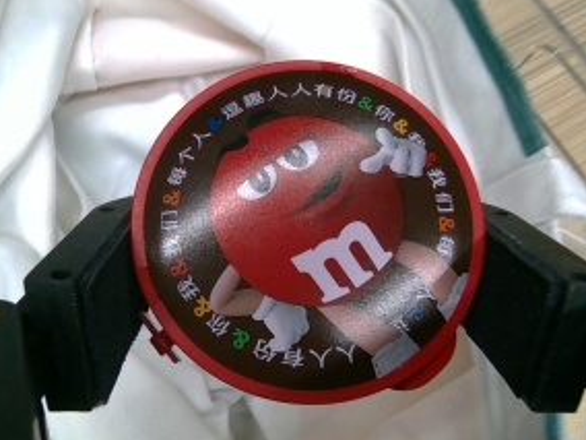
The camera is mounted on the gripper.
- farther of the spot at column 3, row 81 and the spot at column 477, row 284: The spot at column 3, row 81.
- depth reading for the spot at column 386, row 273: 8.6 centimetres.
- how much farther the spot at column 485, row 89 is than the spot at column 211, row 209: 8.6 centimetres.
